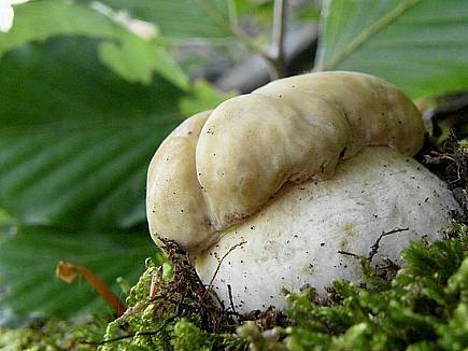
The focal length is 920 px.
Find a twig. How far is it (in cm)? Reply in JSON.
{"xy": [133, 334], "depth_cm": 22.8}
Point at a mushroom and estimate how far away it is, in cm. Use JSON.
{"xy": [295, 186], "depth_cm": 24.1}
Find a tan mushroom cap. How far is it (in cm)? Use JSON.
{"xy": [270, 148], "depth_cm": 22.7}
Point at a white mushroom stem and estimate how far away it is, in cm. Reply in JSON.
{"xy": [327, 228], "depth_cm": 23.3}
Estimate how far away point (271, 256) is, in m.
0.23
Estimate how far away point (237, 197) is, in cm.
23.1
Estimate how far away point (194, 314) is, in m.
0.23
